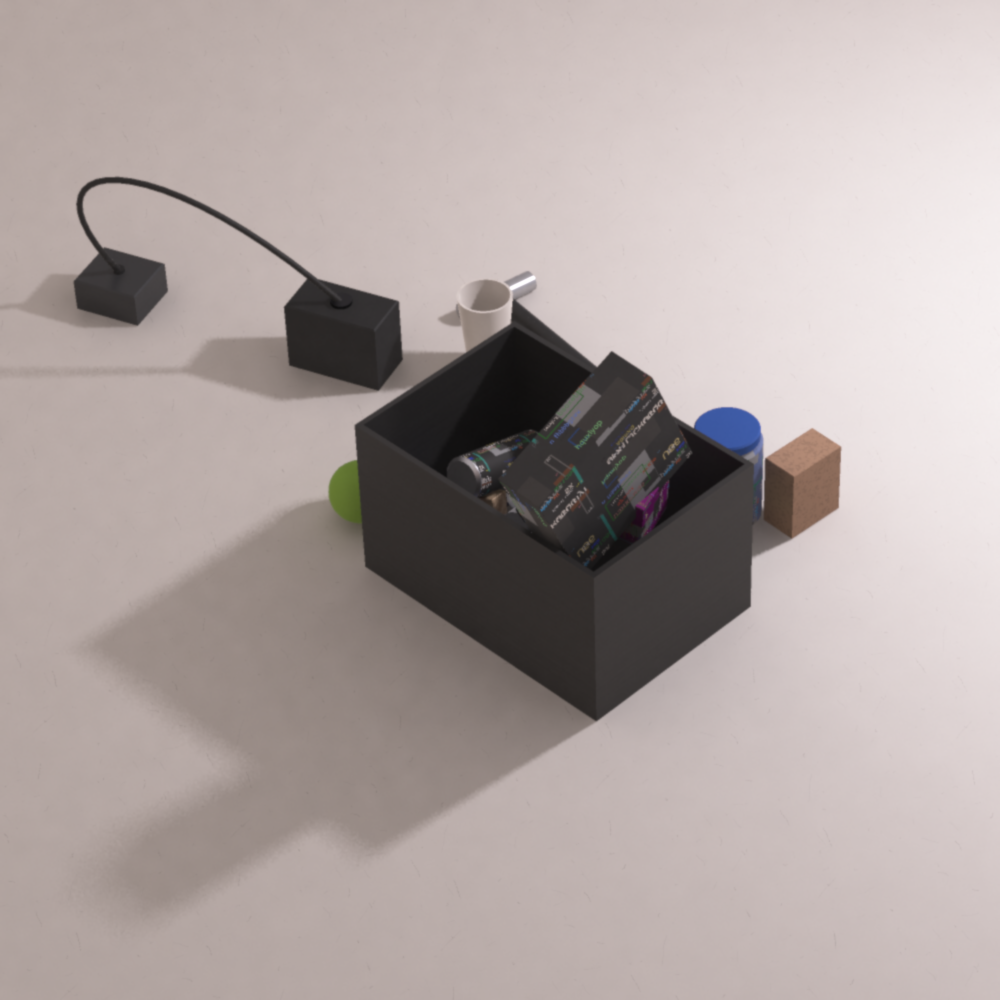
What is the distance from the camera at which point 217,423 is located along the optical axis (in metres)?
4.393

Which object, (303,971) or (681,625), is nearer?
(303,971)

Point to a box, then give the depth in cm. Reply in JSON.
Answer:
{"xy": [596, 461], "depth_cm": 382.9}

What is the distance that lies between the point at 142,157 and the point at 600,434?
1243mm

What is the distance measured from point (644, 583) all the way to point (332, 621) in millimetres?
411

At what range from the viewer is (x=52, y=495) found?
430.0 cm

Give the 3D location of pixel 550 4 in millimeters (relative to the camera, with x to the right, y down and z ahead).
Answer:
(73, -713, 5076)

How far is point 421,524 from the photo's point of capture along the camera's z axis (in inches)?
159.14

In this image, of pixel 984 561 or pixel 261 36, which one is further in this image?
pixel 261 36

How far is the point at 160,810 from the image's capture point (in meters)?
3.896

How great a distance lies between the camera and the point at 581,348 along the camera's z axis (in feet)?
14.706

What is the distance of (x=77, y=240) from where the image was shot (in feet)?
15.377

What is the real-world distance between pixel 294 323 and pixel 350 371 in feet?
0.303

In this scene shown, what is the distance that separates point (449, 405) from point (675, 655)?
0.404 meters

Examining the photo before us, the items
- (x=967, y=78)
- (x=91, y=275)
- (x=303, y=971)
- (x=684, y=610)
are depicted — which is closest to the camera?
(x=303, y=971)

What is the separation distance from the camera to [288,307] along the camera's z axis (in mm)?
4407

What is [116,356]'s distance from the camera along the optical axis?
14.762 ft

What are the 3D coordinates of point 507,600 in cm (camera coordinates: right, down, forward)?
(0.8, 11.4, 398.8)
